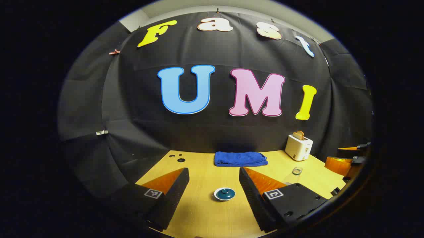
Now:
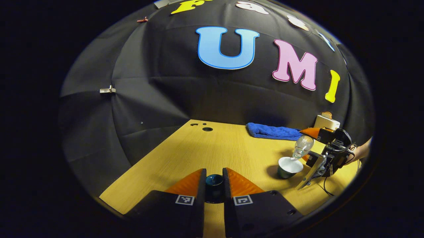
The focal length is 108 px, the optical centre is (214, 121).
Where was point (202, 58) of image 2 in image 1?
[166, 104]
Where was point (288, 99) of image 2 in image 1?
[250, 129]
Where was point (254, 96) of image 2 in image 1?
[215, 131]
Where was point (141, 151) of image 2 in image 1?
[136, 175]
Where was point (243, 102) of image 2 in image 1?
[207, 137]
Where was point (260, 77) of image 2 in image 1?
[218, 116]
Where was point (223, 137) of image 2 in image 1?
[191, 167]
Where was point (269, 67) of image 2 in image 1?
[226, 104]
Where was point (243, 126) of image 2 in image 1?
[213, 154]
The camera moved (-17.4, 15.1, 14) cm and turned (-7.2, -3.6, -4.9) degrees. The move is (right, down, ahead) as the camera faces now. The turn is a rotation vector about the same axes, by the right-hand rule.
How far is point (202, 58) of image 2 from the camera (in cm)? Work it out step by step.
Same point in image 1: (166, 104)
Lens distortion: too large to triangulate
Estimated depth ≈ 45.4 cm
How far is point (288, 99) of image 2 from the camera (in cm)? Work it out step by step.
Same point in image 1: (250, 129)
Lens distortion: too large to triangulate
Estimated depth ≈ 53.0 cm
